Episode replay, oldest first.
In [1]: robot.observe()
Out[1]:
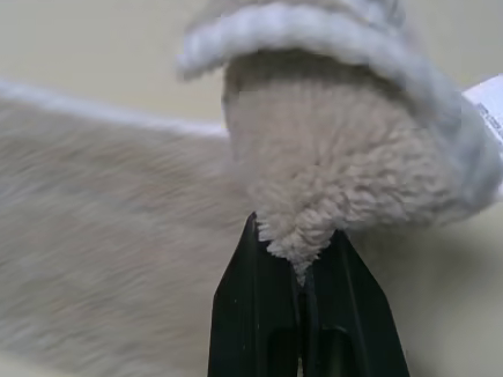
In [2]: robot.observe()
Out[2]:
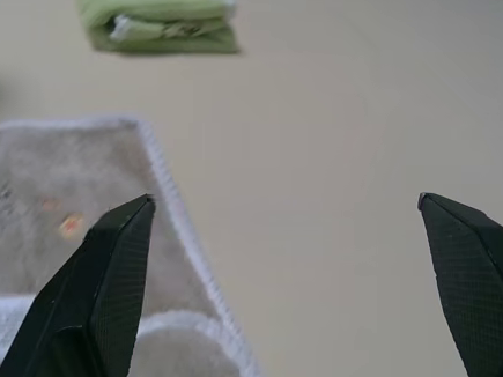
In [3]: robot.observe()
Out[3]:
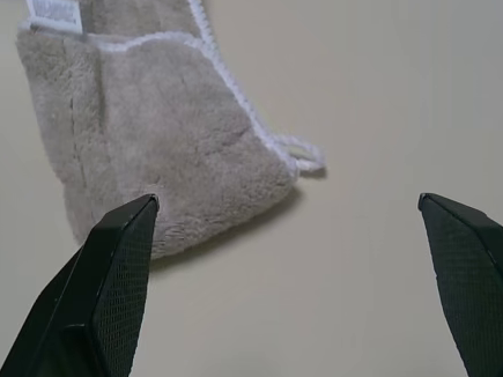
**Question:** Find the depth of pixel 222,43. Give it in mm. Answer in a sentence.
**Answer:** The camera is 321 mm from pixel 222,43.

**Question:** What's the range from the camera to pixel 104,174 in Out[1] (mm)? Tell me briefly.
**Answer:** Depth: 207 mm.

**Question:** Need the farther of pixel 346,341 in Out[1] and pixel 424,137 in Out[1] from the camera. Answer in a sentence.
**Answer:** Pixel 424,137 in Out[1] is more distant.

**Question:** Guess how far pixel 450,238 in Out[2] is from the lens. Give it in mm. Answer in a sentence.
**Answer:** Pixel 450,238 in Out[2] sits about 109 mm away.

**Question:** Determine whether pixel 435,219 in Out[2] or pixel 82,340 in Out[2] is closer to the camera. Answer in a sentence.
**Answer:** Pixel 82,340 in Out[2] is nearer the lens.

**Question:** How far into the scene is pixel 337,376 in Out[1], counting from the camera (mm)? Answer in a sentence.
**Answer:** The camera is 84 mm from pixel 337,376 in Out[1].

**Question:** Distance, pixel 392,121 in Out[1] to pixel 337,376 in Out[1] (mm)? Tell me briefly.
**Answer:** Close to 56 mm.

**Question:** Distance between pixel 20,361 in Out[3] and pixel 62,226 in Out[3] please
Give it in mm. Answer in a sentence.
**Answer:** That's roughly 201 mm.

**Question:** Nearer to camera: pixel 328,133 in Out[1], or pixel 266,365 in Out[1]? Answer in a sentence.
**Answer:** The nearer one is pixel 266,365 in Out[1].

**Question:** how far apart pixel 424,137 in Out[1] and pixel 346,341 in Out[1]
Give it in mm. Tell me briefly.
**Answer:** Close to 50 mm.

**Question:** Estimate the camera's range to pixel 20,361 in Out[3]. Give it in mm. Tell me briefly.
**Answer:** 72 mm or so.

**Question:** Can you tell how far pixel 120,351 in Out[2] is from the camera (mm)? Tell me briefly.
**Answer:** Roughly 94 mm.

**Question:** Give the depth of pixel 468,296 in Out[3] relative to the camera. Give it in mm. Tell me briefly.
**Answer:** Maybe 100 mm.

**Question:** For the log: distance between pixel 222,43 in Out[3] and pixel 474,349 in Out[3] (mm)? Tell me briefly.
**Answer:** ~271 mm

